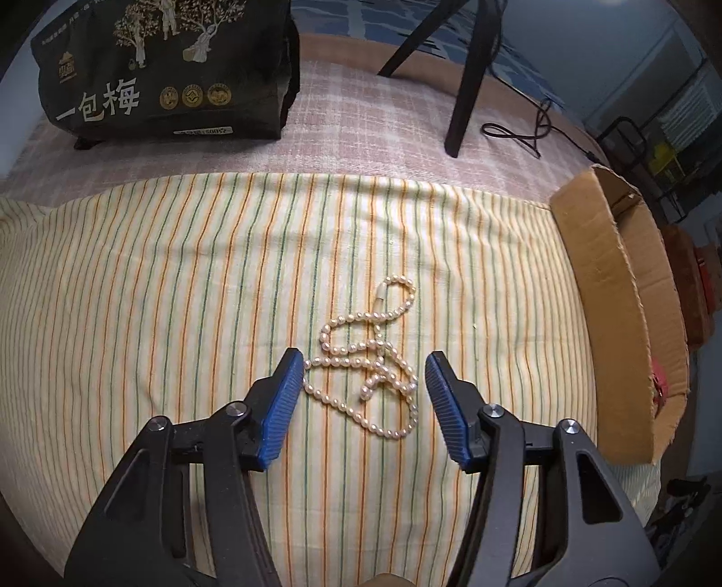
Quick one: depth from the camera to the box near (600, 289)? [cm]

About 15.9 centimeters from the camera.

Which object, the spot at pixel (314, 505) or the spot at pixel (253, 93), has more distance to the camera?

The spot at pixel (253, 93), it's more distant.

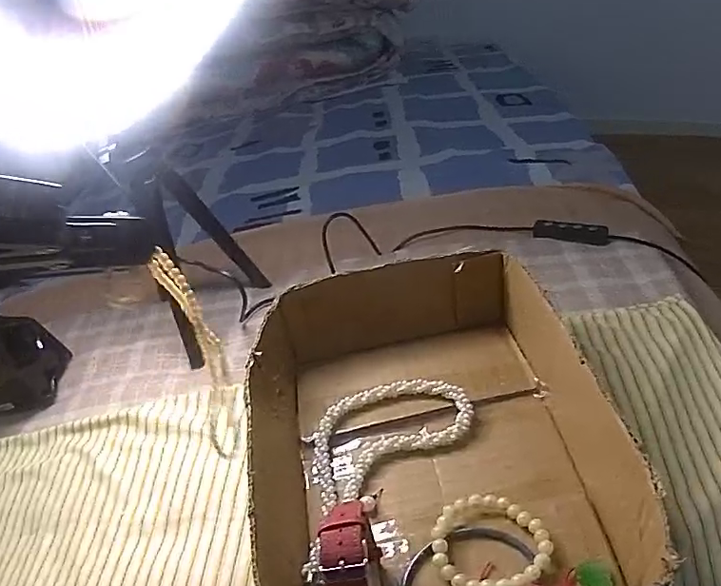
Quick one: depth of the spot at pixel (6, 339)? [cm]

About 43.1 centimeters from the camera.

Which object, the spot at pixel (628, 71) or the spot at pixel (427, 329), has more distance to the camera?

The spot at pixel (628, 71), it's more distant.

